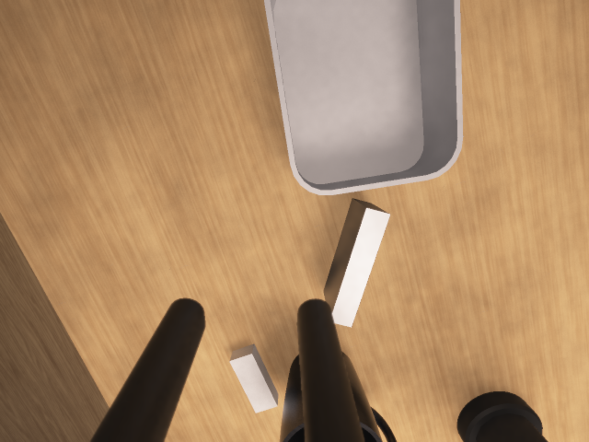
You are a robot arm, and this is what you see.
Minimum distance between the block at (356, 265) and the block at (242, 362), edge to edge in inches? 4.1 in.
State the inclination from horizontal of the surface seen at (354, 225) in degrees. 90°.
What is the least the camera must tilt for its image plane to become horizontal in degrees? 13°.
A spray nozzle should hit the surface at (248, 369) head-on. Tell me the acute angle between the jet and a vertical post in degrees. 0°.
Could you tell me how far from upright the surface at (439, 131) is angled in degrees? 0°.
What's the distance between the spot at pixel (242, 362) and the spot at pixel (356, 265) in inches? 7.0 in.
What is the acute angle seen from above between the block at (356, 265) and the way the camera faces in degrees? 12°.
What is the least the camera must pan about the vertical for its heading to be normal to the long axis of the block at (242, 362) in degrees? 69°.
